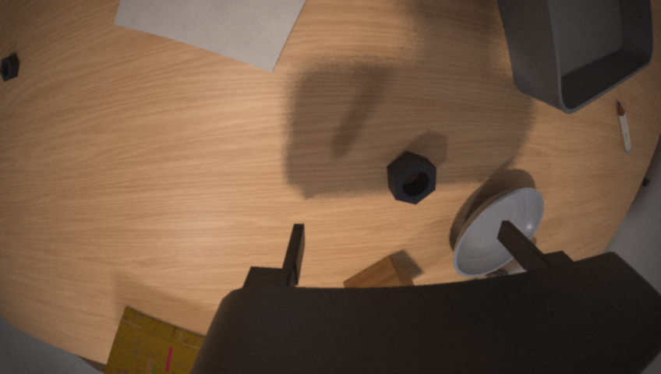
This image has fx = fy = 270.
<question>Identify the one closer to the camera: the nut at x=415, y=186 or the bowl at x=484, y=233.</question>
<answer>The nut.</answer>
<question>Is the surface at x=108, y=279 farther from the camera than the surface at x=124, y=139, or is it the other way around?</question>
<answer>The surface at x=108, y=279.</answer>
<question>Compute the depth of the surface at x=323, y=158 in camera coordinates.</question>
<answer>14.2 centimetres.</answer>
<question>Tell me the distance from the camera to the pencil at x=623, y=129.</question>
<answer>15.4 centimetres.</answer>
<question>How far is the pencil at x=623, y=129 to the nut at x=415, y=186?</question>
<answer>27.5 centimetres.</answer>
<question>Which is closer to the camera if you compare the box at x=151, y=347 and the surface at x=171, y=125?</question>
<answer>The surface at x=171, y=125.</answer>
<question>Where along the depth axis is the surface at x=137, y=232, counting from the camera?</question>
<answer>15.2 centimetres.</answer>
<question>Let me know whether the surface at x=363, y=171 is farther from the camera than 36 centimetres. Return a boolean.</question>
<answer>False</answer>
